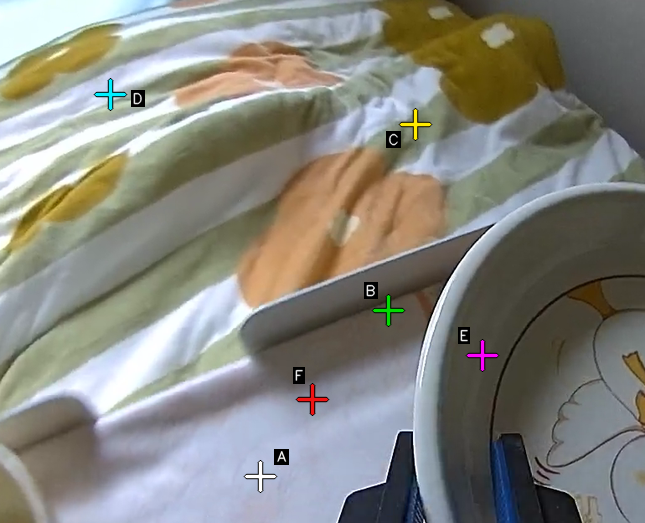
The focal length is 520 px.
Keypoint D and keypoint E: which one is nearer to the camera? keypoint E
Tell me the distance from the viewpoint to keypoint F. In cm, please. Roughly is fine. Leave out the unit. 31
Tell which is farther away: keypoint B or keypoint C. keypoint C
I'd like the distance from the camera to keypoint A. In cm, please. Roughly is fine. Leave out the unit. 28
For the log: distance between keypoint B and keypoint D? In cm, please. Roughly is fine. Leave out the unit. 77
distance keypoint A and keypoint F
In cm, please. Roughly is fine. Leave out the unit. 6
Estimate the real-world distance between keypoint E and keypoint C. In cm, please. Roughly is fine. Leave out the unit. 68
